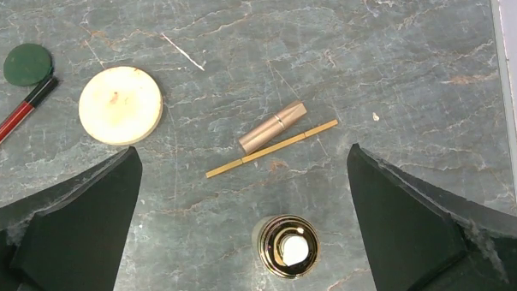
- If the thin gold stick located at (328,125) is tapped gently on its right side as the camera sees it, so it shifts a bit, are the dark green disc located at (28,62) and the thin gold stick located at (328,125) closer together or further apart afterwards? Return JSON.
- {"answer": "closer together"}
- If I tell someone standing where the camera is to look left of the rose-gold tube located at (277,123) to find the dark green disc located at (28,62), is that correct advice? Return JSON.
- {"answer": "yes"}
